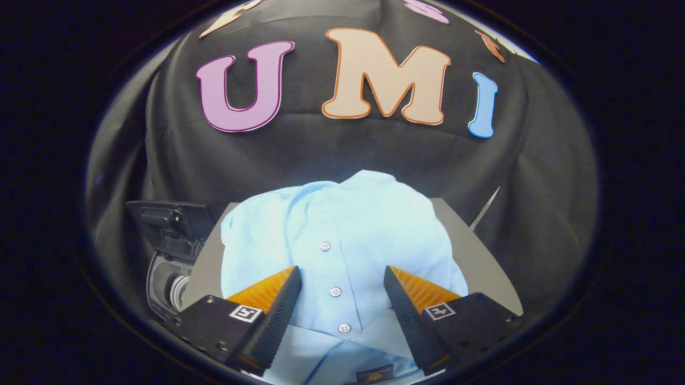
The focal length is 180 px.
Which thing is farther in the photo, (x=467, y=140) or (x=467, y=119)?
(x=467, y=140)

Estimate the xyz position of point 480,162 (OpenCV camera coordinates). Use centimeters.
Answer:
(49.9, -15.7, 49.9)

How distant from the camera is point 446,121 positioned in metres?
0.39

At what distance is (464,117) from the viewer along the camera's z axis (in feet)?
1.26

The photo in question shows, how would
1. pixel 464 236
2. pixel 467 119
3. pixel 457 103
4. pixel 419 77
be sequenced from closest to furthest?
pixel 464 236, pixel 419 77, pixel 457 103, pixel 467 119

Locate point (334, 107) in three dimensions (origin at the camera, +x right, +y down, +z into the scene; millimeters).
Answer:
(-28, -243, 350)

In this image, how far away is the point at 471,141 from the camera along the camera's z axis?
1.450 feet

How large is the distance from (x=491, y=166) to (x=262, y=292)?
794mm

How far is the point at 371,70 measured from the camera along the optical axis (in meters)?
0.29

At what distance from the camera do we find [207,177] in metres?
0.44

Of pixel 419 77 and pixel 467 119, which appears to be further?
pixel 467 119

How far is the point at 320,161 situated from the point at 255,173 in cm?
20.2

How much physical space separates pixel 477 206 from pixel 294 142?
815 millimetres

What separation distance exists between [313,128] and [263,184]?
24.6cm

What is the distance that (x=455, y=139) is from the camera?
17.17 inches

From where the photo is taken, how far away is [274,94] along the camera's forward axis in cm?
32.2

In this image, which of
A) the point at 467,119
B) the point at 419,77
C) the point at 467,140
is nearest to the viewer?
the point at 419,77

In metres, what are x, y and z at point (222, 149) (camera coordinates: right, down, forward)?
(-0.364, -0.167, 0.402)

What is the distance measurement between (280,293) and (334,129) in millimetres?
409

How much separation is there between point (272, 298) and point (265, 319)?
2.5cm

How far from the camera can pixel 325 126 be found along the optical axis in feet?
1.30

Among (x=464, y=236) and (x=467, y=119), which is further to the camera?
(x=467, y=119)

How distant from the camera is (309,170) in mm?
477
